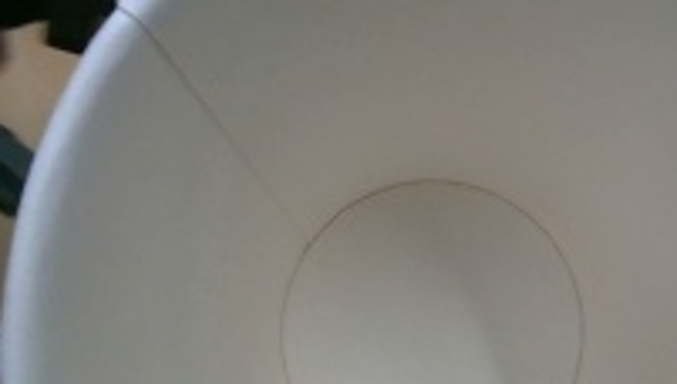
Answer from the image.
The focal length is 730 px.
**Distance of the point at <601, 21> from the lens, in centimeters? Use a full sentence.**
Along the camera's viewing axis, the point at <601, 21> is 8.5 centimeters out.

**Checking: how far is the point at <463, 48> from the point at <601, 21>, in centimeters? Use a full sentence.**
The distance from the point at <463, 48> to the point at <601, 21> is 1.8 centimeters.

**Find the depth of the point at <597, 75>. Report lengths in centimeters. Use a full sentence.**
Looking through the camera, the point at <597, 75> is about 8.9 centimeters away.

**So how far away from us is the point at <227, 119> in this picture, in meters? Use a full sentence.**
Looking through the camera, the point at <227, 119> is about 0.085 meters away.

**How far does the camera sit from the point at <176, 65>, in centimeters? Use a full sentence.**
The point at <176, 65> sits 7.6 centimeters from the camera.

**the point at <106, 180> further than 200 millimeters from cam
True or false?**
False

